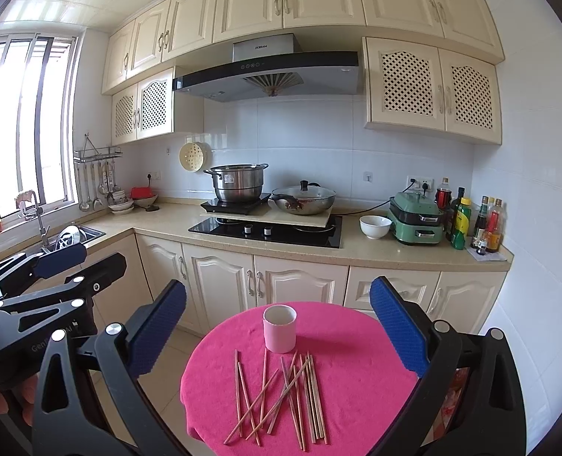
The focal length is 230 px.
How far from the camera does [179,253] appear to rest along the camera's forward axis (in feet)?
3.61

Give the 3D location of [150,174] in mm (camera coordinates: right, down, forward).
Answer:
(-1118, -449, 1696)

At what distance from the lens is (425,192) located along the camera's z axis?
1136 millimetres

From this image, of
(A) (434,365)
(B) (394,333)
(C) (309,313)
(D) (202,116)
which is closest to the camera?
(A) (434,365)

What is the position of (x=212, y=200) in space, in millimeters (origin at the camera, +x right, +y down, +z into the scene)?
(-374, -146, 1210)

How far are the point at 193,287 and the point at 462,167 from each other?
1.72m

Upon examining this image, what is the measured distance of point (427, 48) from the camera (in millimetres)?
636

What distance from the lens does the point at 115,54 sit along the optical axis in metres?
0.96

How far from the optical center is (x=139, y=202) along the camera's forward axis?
153.0 centimetres

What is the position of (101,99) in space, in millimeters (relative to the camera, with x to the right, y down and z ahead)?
(-1387, -965, 1126)

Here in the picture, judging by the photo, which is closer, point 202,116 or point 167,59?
point 167,59

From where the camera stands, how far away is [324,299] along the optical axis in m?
0.94

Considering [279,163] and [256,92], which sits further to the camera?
[279,163]

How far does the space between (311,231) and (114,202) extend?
4.789 feet

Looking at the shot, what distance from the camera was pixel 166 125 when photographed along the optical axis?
1.16m

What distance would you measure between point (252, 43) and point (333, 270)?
1.09 metres

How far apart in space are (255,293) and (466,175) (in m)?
1.39

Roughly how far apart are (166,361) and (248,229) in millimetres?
1021

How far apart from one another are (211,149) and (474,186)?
174.7cm

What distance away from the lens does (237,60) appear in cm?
86.6

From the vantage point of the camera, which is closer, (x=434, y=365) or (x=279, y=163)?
(x=434, y=365)

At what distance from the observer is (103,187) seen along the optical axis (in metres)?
1.36

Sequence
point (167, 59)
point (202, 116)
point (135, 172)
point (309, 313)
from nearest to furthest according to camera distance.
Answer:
point (309, 313)
point (167, 59)
point (202, 116)
point (135, 172)
